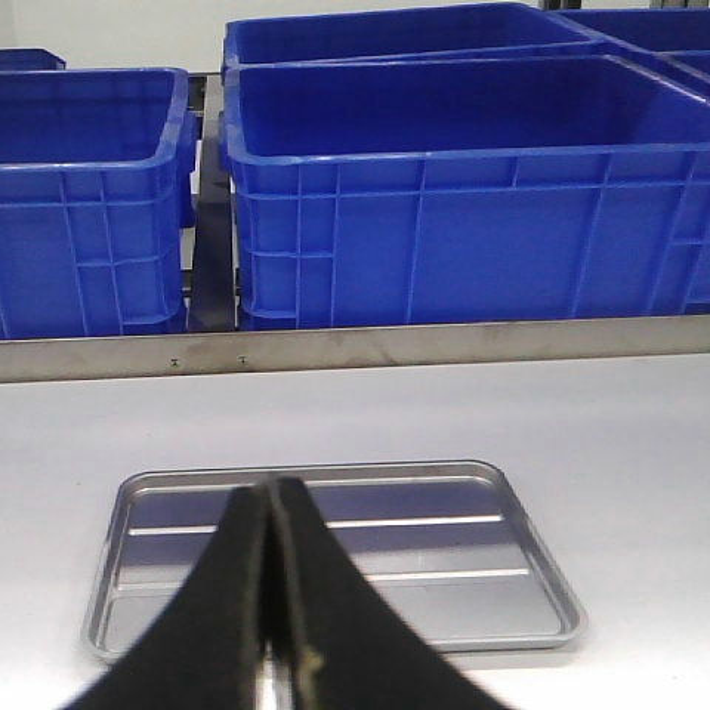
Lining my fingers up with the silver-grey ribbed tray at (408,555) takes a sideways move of 3.1 inches to the right.
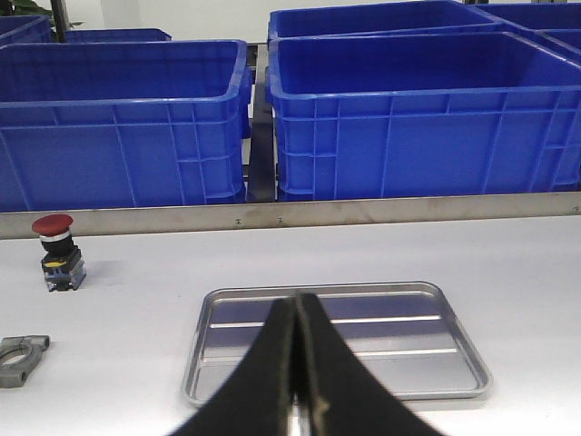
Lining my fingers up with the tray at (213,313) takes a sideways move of 3.0 inches to the left.
